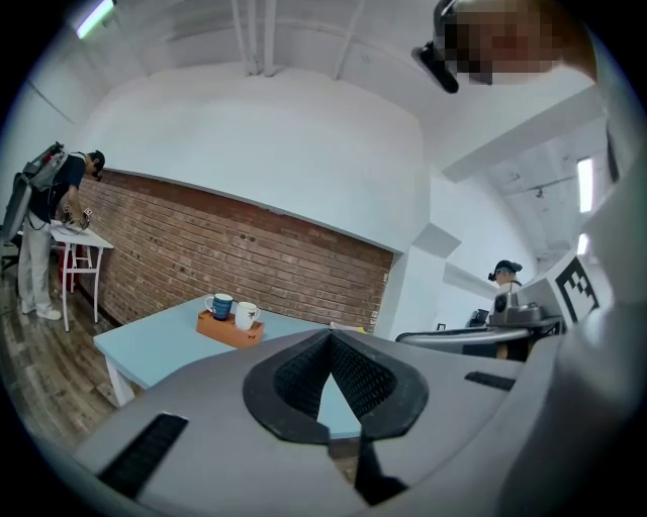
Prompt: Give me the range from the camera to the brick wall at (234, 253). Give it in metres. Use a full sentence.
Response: From the viewpoint of this photo, the brick wall at (234, 253) is 0.932 m away.

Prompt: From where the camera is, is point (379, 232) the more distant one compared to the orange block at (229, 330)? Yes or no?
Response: Yes.

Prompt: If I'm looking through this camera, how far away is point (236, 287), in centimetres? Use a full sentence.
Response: From the lens, point (236, 287) is about 92.3 cm away.

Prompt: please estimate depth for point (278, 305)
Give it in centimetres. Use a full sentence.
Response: The estimated depth of point (278, 305) from the camera is 97.7 cm.

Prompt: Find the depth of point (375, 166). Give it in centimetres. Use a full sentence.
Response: Point (375, 166) appears at a camera distance of 103.4 cm.

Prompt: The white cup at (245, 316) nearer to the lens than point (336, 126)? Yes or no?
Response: Yes.

